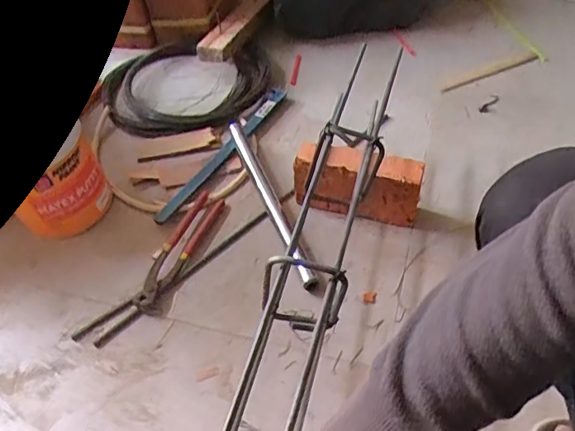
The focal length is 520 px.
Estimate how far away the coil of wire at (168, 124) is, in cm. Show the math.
Edges: (102, 100), (270, 72)
True size ≈ 34.7 cm
Size in the image = √((270 - 102)² + (100 - 72)²) = 170 px
Distance from the camera = focal length × true size / size in the image = 520 × 34.7 / 170 = 106.1 cm
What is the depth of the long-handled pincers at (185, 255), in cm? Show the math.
Edges: (221, 199), (141, 311)
True size ≈ 20.7 cm
Size in the image = √((221 - 141)² + (311 - 199)²) = 138 px
Distance from the camera = focal length × true size / size in the image = 520 × 20.7 / 138 = 78.0 cm
